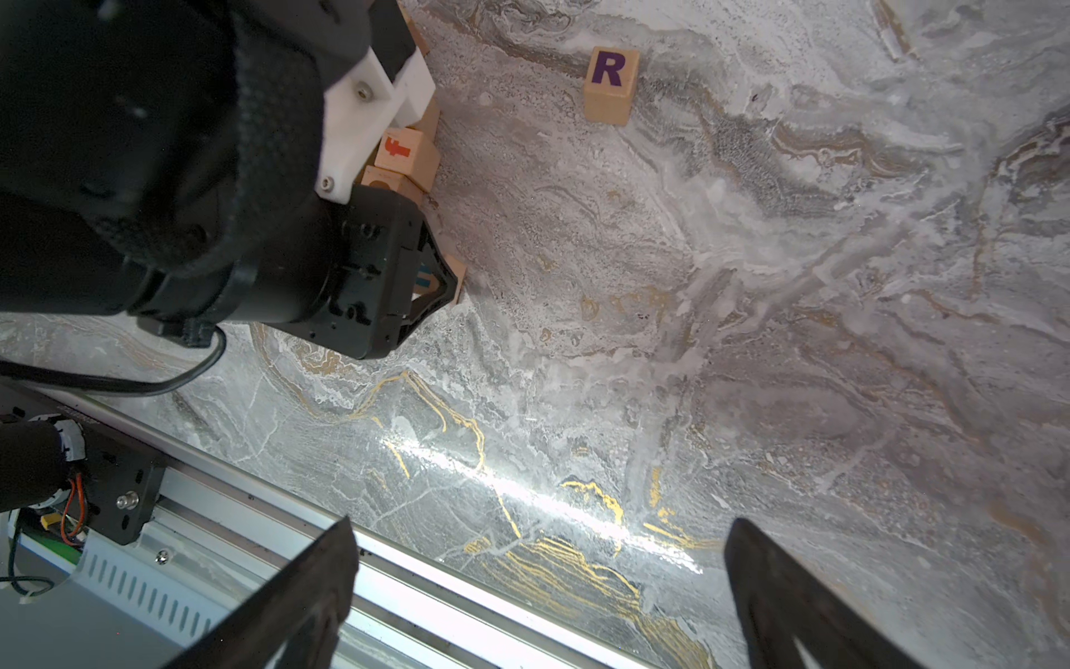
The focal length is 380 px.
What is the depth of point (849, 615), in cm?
6.3
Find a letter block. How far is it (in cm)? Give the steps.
Location: (611, 82)
Endpoints: (585, 81), (635, 88)
Span in pixels = √((635 − 585)² + (88 − 81)²) = 50 px
Actual span ≈ 3.2 cm
Distance = focal length × actual span ÷ span in pixels = 380 × 3.2 ÷ 50 = 24.3 cm
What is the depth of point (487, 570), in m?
0.25
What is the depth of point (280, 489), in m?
0.29
